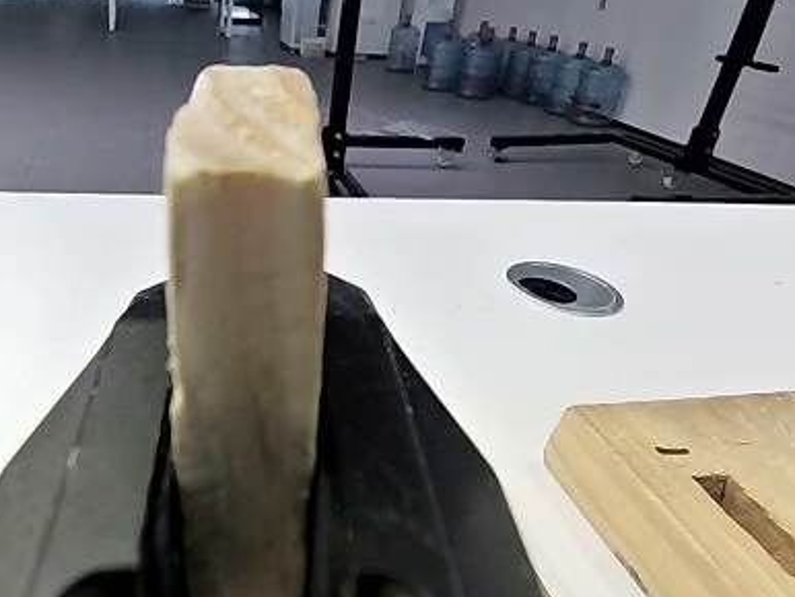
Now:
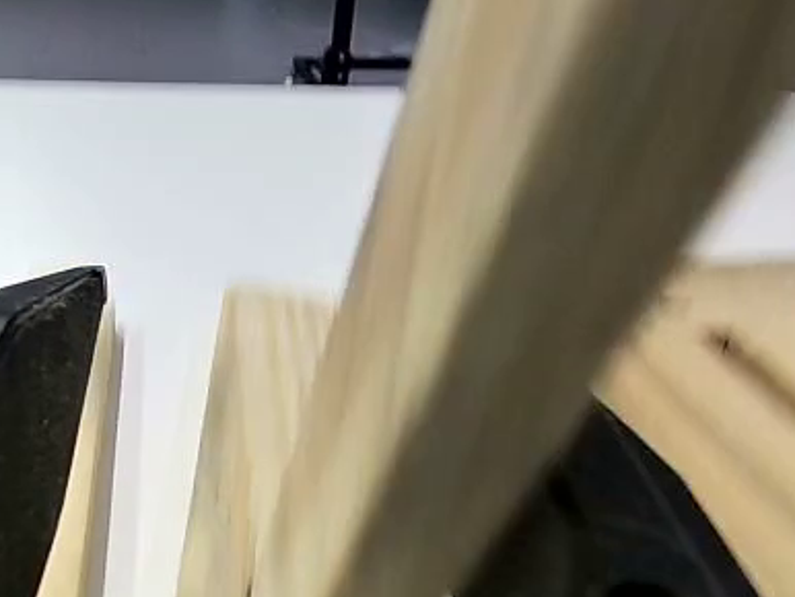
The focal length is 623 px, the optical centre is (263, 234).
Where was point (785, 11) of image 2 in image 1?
moved
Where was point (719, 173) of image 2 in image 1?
moved
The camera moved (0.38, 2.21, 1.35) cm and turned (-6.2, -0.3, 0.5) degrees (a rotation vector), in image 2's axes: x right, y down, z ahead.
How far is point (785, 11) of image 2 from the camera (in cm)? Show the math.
In image 1: it moved, so can't triangulate
Depth ≈ 4.0 cm
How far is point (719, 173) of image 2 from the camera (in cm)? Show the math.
In image 1: it moved, so can't triangulate
Depth ≈ 4.4 cm
